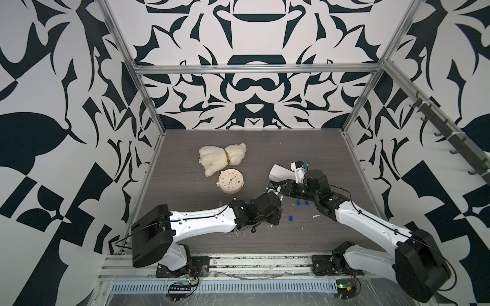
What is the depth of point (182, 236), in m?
0.447
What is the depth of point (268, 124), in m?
1.261
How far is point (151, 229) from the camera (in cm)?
46.2
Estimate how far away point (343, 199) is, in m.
0.612
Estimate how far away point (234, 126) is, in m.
1.246
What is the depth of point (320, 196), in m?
0.649
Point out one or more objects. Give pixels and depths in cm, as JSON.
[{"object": "aluminium base rail", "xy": [288, 268], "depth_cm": 75.6}, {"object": "pink round alarm clock", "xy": [231, 180], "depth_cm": 96.9}, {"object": "cream plush dog toy", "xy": [212, 158], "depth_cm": 96.4}]
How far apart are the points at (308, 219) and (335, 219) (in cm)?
28.8
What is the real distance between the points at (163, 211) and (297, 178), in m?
0.501
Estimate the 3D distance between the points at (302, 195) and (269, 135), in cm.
59.0
